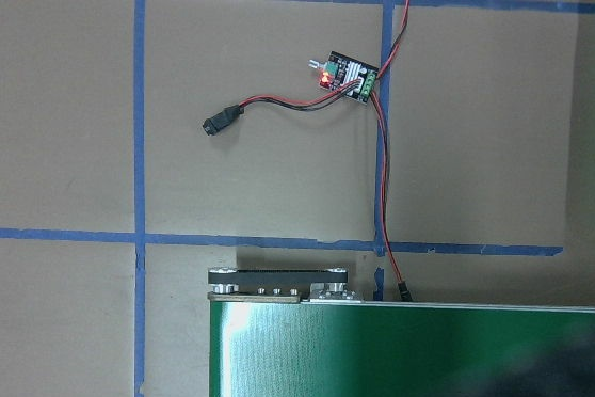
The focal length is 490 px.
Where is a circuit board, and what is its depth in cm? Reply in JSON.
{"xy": [342, 69], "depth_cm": 47.7}
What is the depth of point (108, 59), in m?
0.481
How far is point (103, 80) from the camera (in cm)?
48.3
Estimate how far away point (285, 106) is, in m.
0.486
